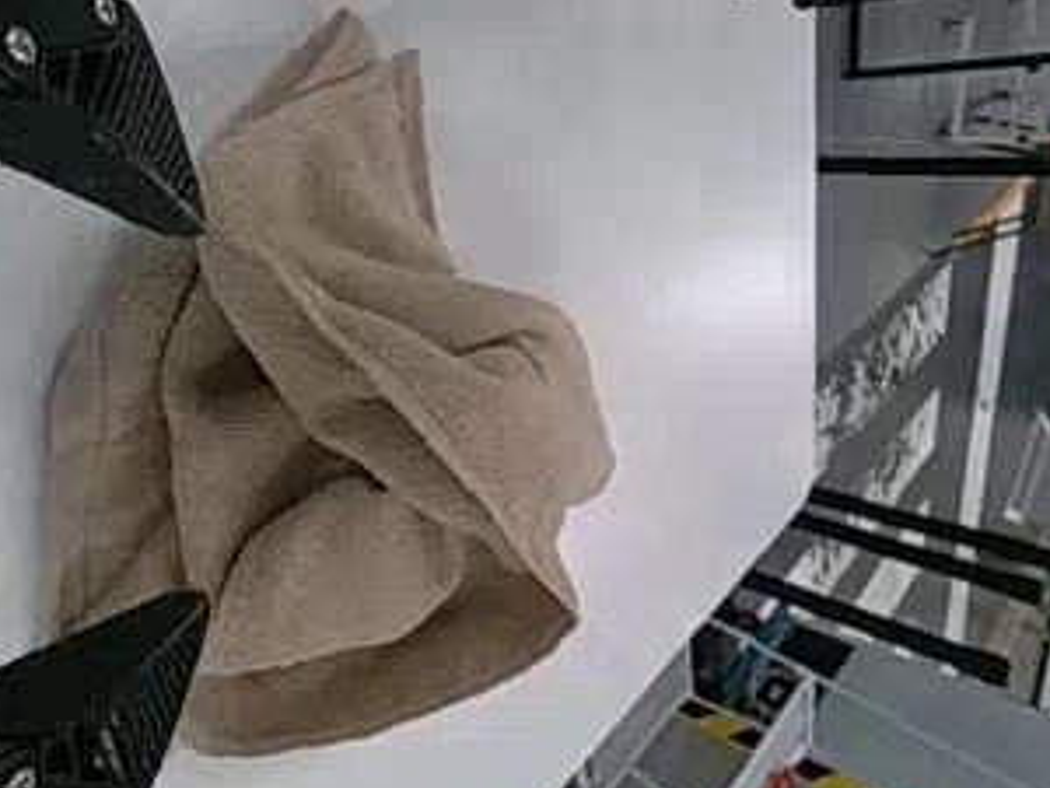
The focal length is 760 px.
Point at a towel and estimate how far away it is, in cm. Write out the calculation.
Pixel: (327, 453)
Edge pixels: (146, 262), (562, 632)
Apparent span = sqrt((562 - 146)^2 + (632 - 262)^2) = 557 px
Actual span ≈ 23.1 cm
Distance from the camera = focal length * actual span / apparent span = 760 * 23.1 / 557 = 31.5 cm
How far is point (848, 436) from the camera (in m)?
3.382
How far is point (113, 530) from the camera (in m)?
0.287
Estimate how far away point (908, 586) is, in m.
4.478
